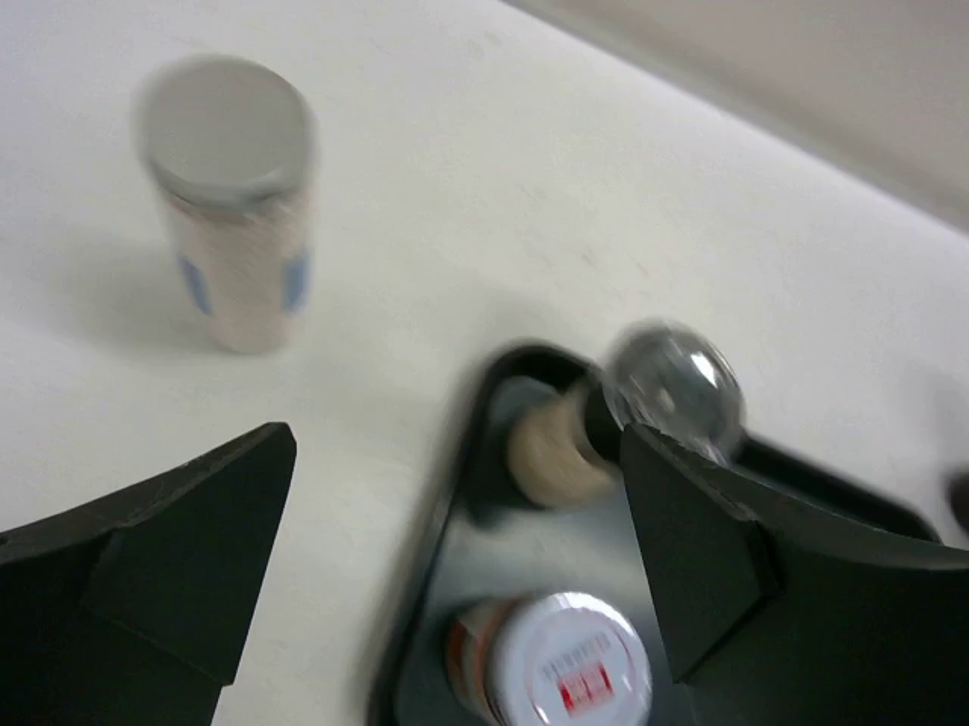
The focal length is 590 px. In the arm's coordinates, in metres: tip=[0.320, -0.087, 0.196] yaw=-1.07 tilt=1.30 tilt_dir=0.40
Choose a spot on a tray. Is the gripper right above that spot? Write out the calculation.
Tray: at (495, 545)
Going straight down, the gripper lands at: (352, 533)
Gap right in the image: about 0.079 m
Gap up in the image: about -0.005 m
Image right, in the arm's axes = (cos(yaw), sin(yaw)) = (cos(-1.07), sin(-1.07)) = (0.480, -0.877)
Image up, in the arm's axes = (-sin(yaw), cos(yaw)) = (0.877, 0.480)
Move = gap right * image right + gap up * image up = 0.079 * (0.480, -0.877) + (-0.005) * (0.877, 0.480) = (0.034, -0.072) m
New position = tip + move = (0.320, -0.087) + (0.034, -0.072) = (0.354, -0.159) m
Length of the move = sqrt(0.034^2 + (-0.072)^2) = 0.080 m
Lined up (within 0.02 m)? 0.080 >= 0.02, so no
